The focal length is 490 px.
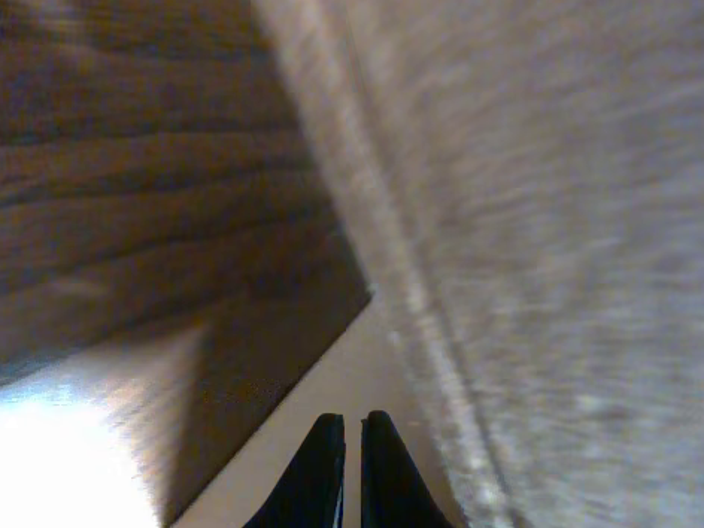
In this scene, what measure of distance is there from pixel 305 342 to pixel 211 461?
0.152ft

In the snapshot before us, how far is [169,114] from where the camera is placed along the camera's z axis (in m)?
0.092

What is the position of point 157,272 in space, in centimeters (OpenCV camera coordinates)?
(-4.0, 0.2, 9.9)

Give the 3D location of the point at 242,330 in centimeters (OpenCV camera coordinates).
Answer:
(-2.9, 1.8, 13.0)

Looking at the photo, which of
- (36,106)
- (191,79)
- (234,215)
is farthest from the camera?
(234,215)

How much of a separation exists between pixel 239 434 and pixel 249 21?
0.108 meters

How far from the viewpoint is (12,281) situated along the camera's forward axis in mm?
75

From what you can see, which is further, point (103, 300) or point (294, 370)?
point (294, 370)

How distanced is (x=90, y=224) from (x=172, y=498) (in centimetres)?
7.5

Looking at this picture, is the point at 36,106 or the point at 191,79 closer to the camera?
the point at 36,106

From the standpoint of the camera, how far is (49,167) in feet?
0.247

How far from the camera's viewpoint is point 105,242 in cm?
8.7

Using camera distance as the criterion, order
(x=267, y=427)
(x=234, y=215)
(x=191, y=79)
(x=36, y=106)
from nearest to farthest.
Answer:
(x=36, y=106) < (x=191, y=79) < (x=234, y=215) < (x=267, y=427)

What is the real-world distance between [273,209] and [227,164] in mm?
22

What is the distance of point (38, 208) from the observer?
7.5 cm

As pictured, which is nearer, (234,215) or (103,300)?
(103,300)

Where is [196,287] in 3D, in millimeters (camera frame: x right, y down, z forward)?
(-36, 5, 110)

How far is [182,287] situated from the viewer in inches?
4.20

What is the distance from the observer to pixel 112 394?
0.097m

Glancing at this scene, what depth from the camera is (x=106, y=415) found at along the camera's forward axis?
0.317 ft

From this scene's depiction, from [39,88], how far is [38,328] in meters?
0.038

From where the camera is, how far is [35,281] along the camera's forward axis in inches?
3.06
